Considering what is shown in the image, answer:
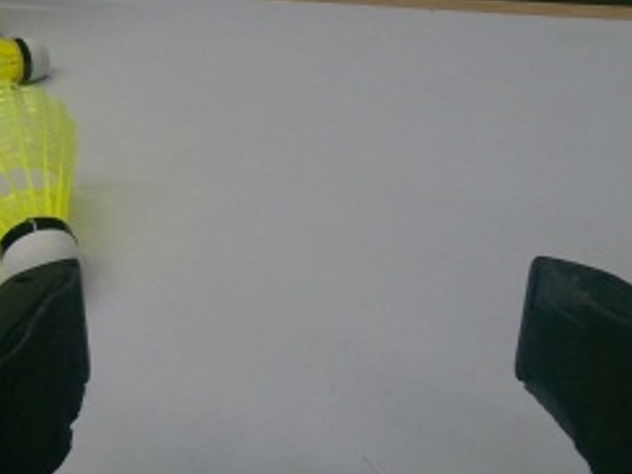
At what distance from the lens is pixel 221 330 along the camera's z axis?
185 millimetres

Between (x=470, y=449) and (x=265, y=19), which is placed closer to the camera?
(x=470, y=449)

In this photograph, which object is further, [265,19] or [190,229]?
[265,19]

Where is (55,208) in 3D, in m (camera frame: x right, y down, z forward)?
(-0.096, -0.011, 0.199)

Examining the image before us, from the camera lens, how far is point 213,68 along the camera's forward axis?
0.359 meters

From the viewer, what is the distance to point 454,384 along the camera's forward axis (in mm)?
170

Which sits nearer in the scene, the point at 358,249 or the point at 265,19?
the point at 358,249

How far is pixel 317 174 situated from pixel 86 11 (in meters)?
0.331

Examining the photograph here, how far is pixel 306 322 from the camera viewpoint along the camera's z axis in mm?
188

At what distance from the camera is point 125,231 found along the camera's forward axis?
0.227 m

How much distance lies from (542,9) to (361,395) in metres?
0.418

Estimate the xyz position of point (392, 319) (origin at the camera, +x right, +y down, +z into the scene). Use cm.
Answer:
(2.5, 2.7, 18.9)

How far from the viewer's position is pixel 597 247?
21.9 centimetres

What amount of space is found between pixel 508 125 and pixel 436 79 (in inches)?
2.51

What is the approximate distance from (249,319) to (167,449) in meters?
0.052

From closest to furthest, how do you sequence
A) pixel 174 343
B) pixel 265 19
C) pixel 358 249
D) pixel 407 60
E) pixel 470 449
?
1. pixel 470 449
2. pixel 174 343
3. pixel 358 249
4. pixel 407 60
5. pixel 265 19

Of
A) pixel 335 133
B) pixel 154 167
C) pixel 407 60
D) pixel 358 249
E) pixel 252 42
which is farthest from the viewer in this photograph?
pixel 252 42

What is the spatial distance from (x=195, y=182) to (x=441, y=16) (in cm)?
25.9

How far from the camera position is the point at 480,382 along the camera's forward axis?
17.1cm

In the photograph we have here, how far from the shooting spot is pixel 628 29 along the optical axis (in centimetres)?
39.2

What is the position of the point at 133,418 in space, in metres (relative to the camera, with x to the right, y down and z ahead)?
(-0.053, 0.053, 0.158)

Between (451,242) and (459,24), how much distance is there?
0.803 ft

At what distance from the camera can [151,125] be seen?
11.82 inches
